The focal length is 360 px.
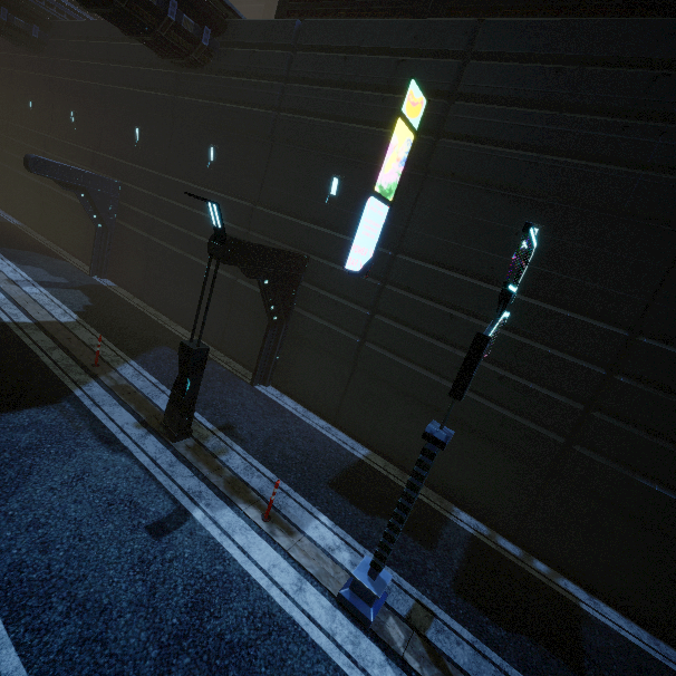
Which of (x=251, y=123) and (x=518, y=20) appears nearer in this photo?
(x=518, y=20)

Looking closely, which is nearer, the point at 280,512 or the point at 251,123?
the point at 280,512

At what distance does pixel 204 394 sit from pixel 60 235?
18160mm

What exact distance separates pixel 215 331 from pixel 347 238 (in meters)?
7.13

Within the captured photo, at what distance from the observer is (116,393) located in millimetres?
9656

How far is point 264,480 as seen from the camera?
8416 millimetres

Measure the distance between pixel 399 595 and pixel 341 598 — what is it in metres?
1.29

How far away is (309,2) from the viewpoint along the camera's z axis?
12.1m

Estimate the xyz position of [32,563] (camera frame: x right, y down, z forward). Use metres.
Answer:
(-4.47, 3.31, 5.16)

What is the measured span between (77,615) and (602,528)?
10415 mm

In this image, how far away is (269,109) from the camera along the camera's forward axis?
12815 millimetres

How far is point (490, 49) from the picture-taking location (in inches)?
350

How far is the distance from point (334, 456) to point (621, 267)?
27.7 feet

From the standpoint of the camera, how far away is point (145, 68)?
16078 mm

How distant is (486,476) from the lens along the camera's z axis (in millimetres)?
9655

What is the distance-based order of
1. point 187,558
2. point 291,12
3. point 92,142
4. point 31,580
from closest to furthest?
point 31,580
point 187,558
point 291,12
point 92,142

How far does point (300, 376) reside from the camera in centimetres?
1274

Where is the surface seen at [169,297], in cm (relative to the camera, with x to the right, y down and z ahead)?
(-779, -187, 1640)

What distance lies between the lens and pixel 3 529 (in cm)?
548

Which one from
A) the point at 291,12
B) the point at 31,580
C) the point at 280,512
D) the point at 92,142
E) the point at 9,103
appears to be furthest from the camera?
the point at 9,103

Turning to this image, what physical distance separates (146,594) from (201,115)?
15834mm

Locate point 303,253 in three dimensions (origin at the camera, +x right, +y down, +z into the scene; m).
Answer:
(-1.14, -2.80, 11.93)

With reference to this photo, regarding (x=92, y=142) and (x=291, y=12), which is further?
(x=92, y=142)
